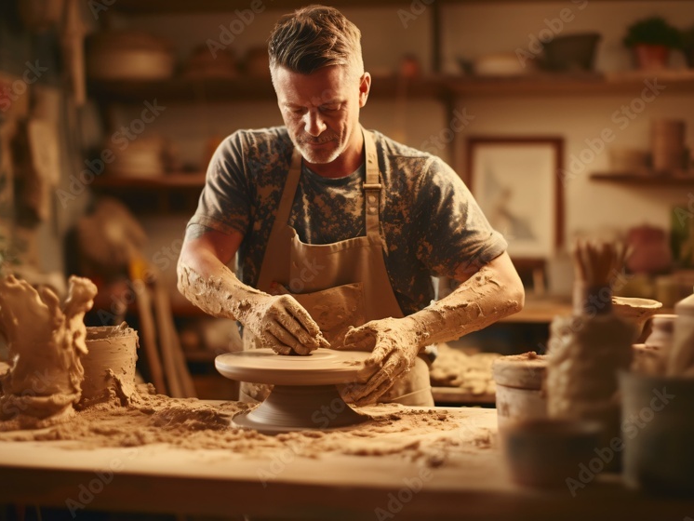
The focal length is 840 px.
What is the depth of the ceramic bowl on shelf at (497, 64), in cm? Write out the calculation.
Edge pixels: (474, 65), (526, 64)
Actual span ≈ 32.5 cm
Apparent span = sqrt((526 - 474)^2 + (65 - 64)^2) = 52 px
Depth = focal length * actual span / apparent span = 840 * 32.5 / 52 = 525.0 cm
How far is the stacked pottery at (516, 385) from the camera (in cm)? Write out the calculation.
Edge pixels: (519, 354), (519, 420)
Actual span ≈ 15.4 cm
Apparent span = 420 - 354 = 66 px
Depth = focal length * actual span / apparent span = 840 * 15.4 / 66 = 196.0 cm
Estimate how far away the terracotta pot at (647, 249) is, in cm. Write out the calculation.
Edge pixels: (647, 224), (647, 273)
Actual span ≈ 31.0 cm
Apparent span = 273 - 224 = 49 px
Depth = focal length * actual span / apparent span = 840 * 31.0 / 49 = 531.4 cm
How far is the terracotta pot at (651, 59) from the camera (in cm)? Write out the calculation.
Edge pixels: (632, 51), (670, 51)
Actual span ≈ 23.6 cm
Apparent span = 670 - 632 = 38 px
Depth = focal length * actual span / apparent span = 840 * 23.6 / 38 = 521.7 cm
